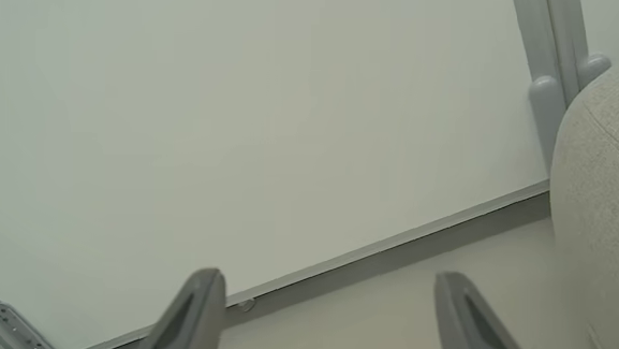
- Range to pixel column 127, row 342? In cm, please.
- 95.1 centimetres
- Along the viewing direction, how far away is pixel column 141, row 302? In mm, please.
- 913 millimetres
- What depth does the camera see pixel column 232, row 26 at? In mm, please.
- 702 millimetres
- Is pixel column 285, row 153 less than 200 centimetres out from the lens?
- Yes
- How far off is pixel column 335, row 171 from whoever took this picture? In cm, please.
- 78.8 centimetres
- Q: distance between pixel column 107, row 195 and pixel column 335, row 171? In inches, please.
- 13.9 inches
